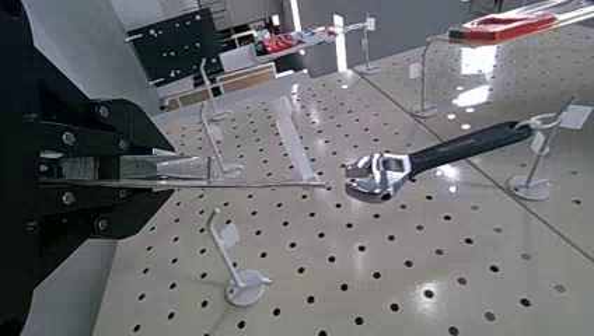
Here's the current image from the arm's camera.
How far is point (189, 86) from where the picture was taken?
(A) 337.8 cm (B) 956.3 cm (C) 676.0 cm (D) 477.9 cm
D

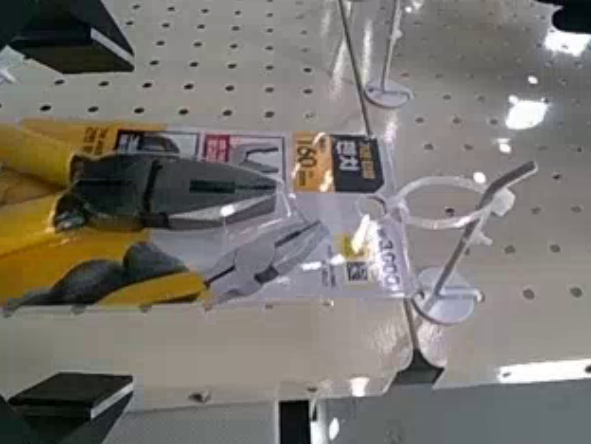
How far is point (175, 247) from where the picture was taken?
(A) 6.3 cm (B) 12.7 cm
B

